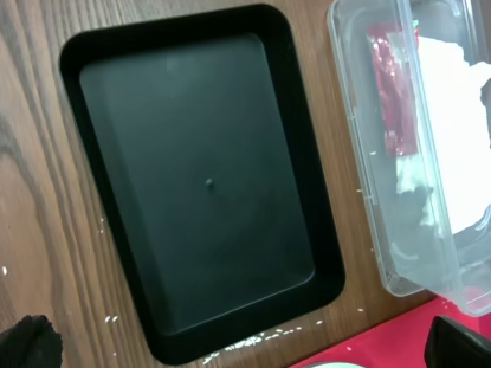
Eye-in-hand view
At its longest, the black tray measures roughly eleven inches.
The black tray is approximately eight inches in width.
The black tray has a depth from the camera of thirteen inches.
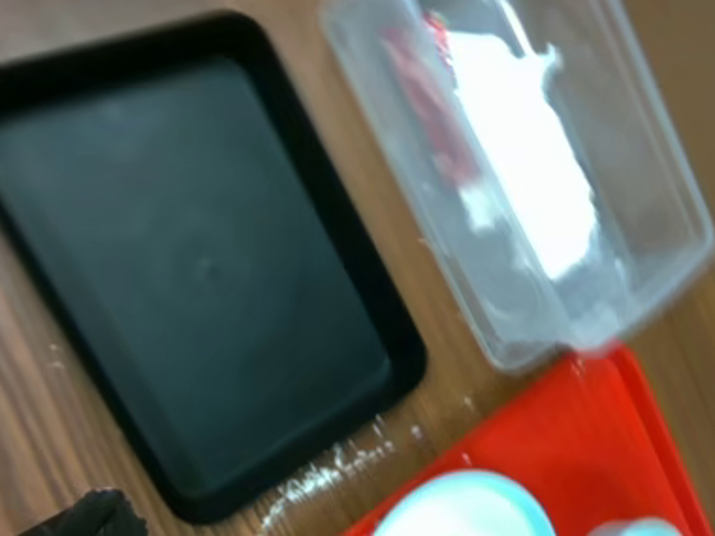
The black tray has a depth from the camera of fifteen inches.
